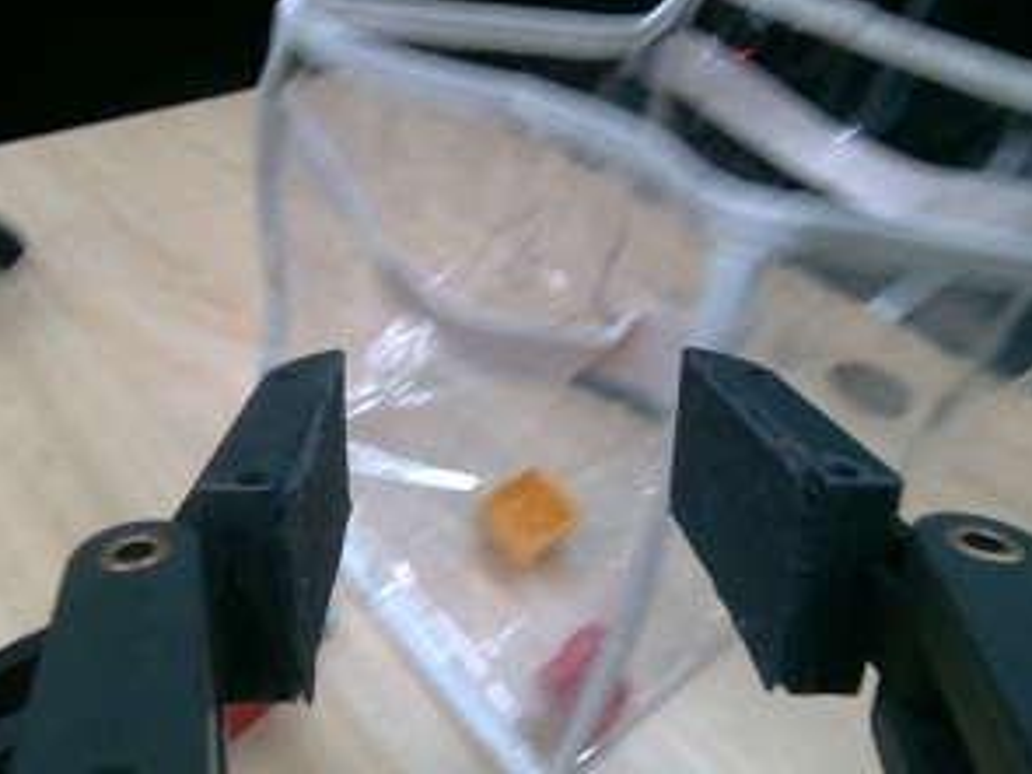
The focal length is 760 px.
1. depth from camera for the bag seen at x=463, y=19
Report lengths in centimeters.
about 25.7cm
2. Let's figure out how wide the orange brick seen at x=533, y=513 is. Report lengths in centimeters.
about 4.3cm
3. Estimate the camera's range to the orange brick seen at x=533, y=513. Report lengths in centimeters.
about 33.0cm
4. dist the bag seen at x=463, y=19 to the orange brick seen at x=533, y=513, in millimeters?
about 199mm
